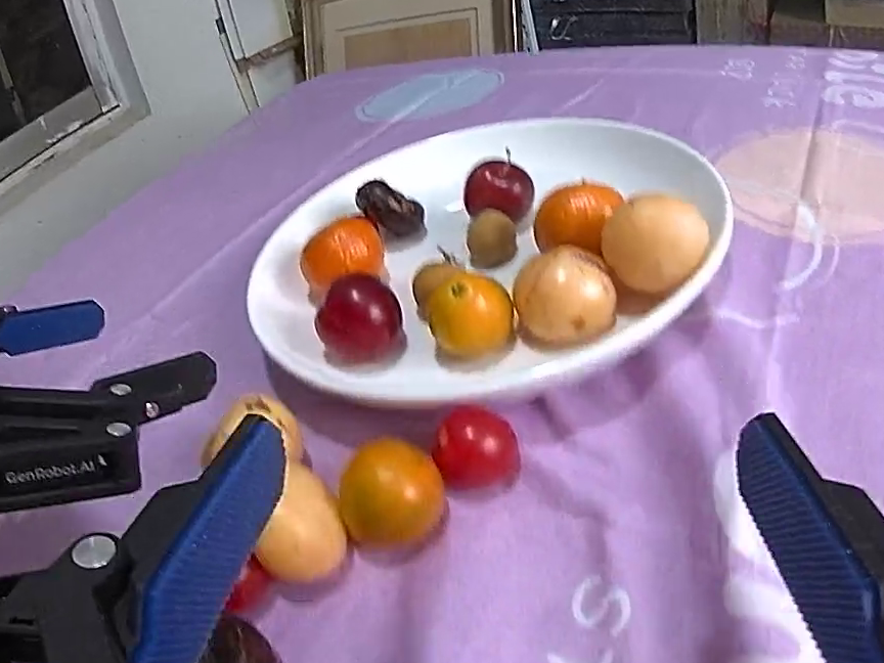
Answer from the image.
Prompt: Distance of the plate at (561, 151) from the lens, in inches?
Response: 16.5 inches.

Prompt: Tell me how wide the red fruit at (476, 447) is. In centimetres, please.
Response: 3.1 centimetres.

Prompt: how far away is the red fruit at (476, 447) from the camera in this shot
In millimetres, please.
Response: 221 millimetres.

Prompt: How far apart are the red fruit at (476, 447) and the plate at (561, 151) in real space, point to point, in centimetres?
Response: 24.6 centimetres.

